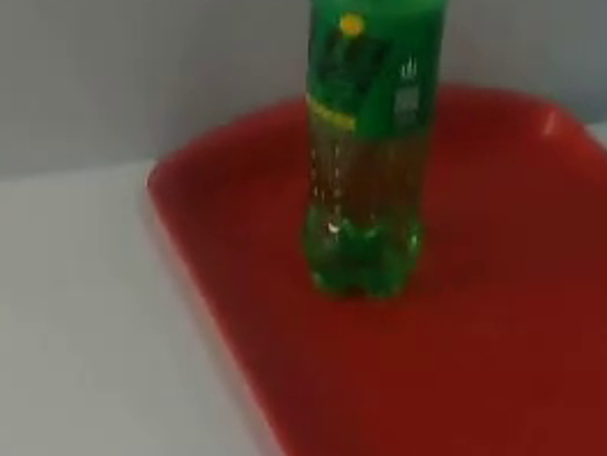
Tell me how far into the scene the spot at (205, 114) sits, measured from the camera. In meters, please.
About 0.77m.
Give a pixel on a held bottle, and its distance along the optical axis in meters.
Not in the image.
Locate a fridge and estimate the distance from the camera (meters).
Not found.
